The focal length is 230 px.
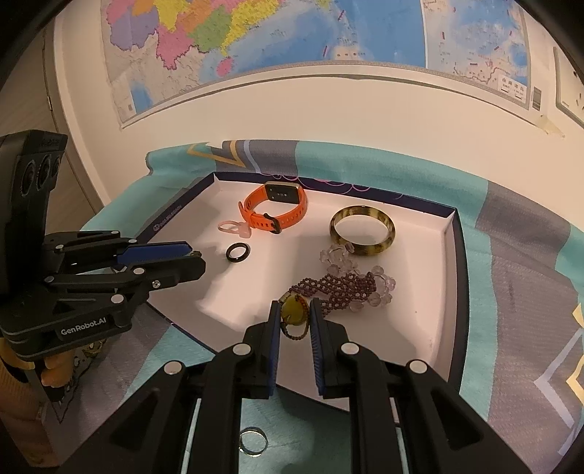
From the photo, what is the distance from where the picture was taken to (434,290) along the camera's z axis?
0.151 metres

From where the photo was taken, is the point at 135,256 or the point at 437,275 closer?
the point at 135,256

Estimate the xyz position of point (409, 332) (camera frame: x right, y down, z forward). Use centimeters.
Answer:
(8.0, 5.6, 13.3)

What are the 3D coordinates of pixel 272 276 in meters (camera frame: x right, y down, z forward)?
(-0.017, 0.020, 0.181)

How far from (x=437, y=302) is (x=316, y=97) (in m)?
0.264

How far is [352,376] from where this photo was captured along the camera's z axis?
6.8 cm

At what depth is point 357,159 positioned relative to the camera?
250mm

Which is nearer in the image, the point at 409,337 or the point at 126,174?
the point at 409,337

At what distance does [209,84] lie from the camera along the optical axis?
0.274 metres

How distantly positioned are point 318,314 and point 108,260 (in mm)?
154

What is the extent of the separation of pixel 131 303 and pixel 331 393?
101 mm

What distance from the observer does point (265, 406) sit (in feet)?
0.372

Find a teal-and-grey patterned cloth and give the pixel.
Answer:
(518, 255)

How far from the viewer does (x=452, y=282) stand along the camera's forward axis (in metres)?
0.141

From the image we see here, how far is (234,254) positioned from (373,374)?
0.547ft

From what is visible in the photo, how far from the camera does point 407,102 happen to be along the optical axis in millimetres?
185

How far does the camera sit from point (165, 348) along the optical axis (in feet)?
0.479

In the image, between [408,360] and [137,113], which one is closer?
[408,360]
